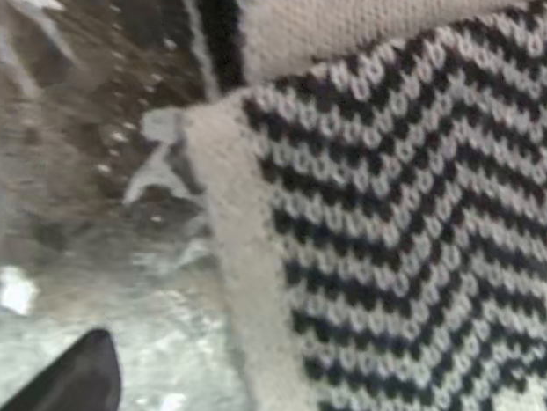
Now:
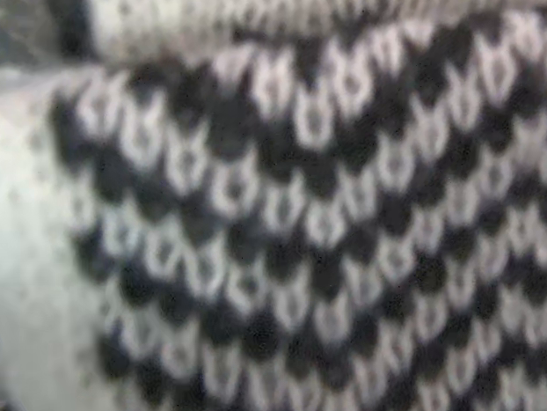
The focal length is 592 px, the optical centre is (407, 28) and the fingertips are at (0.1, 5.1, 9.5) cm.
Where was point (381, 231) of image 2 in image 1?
[396, 137]
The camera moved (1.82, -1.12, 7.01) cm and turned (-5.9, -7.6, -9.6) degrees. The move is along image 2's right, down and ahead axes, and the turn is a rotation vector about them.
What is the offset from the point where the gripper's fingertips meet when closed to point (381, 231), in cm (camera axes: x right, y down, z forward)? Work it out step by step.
Same point in image 1: (396, 137)
Lens distortion: small
Corrected for the turn = (396, 137) rotated by (5.9, 7.6, 9.6) degrees = (461, 79)
Disparity in y = 79 - 231 = -152 px
Pixels from centre = 79 - 28 = 51 px
Depth = (focal length · move down - pixels from centre · move ahead) / disparity = (592 · (-1.12) - 51 · 7.01) / (-152) = (-663.04 - 357.51) / (-152) = -1020.55 / (-152) = 6.7 cm
Right of the camera ≈ -0.3 cm
Down from the camera ≈ 2.1 cm
Offset = (right, down, depth) - fingertips = (-0.3, 2.1, 6.7) - (0.1, 5.1, 9.5) = (-0.4, -3.0, -2.8) cm
Between the fingers? no
